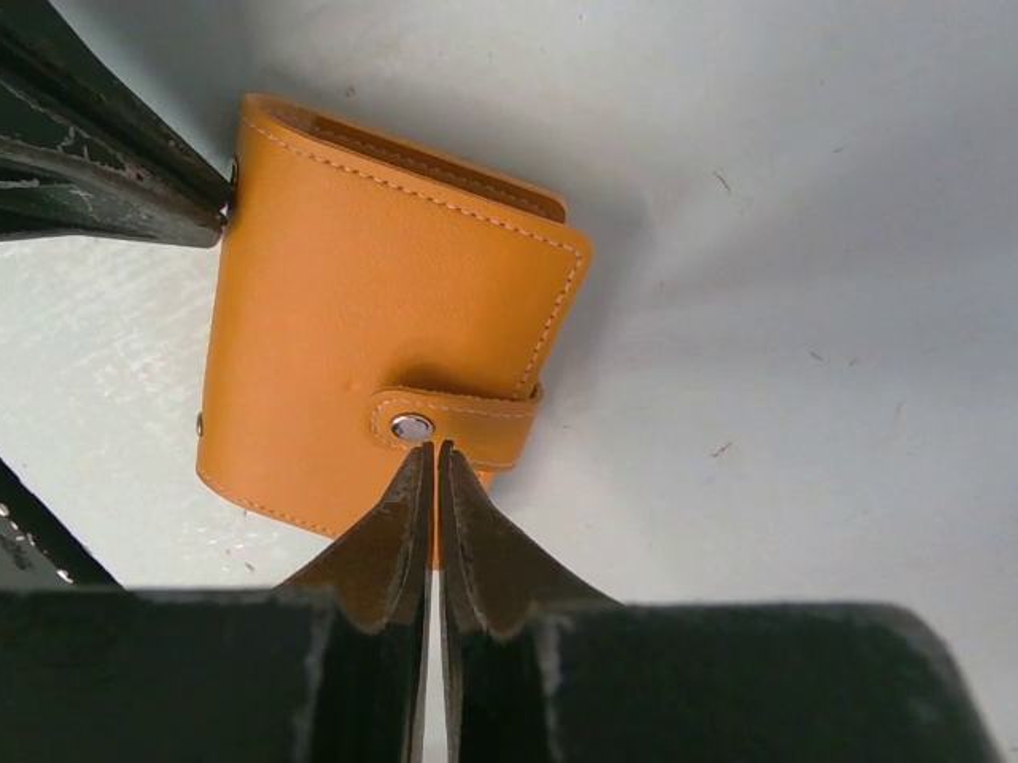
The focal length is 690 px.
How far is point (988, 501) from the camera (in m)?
0.175
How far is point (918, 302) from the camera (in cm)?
15.1
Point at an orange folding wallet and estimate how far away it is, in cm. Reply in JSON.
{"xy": [404, 263], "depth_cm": 14.0}
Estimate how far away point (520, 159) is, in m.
0.147
